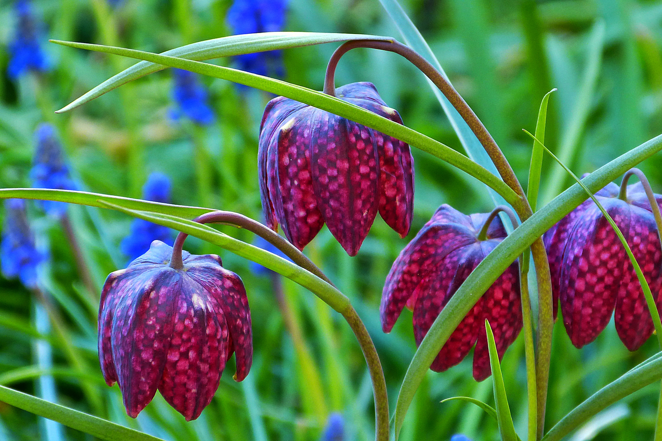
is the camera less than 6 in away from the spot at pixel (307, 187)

no

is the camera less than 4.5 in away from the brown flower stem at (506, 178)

no

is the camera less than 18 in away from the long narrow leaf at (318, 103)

yes

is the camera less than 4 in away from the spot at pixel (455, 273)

no

